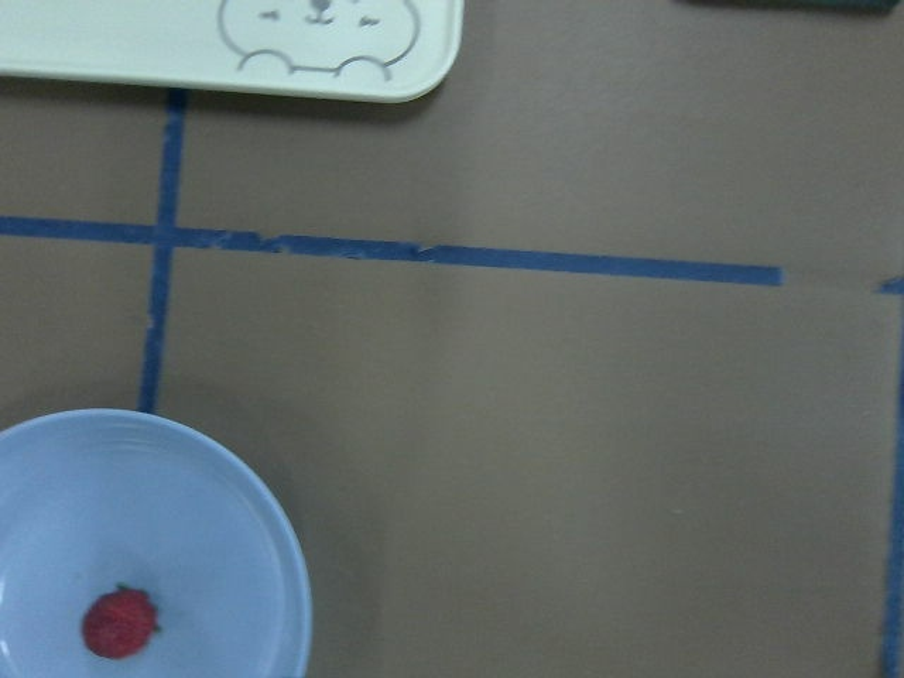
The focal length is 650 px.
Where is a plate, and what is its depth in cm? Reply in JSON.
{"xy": [117, 497], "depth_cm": 32.7}
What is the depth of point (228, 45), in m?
0.33
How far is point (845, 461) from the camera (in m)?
0.34
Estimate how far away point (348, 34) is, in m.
0.34
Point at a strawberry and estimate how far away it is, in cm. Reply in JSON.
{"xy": [120, 620], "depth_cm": 31.8}
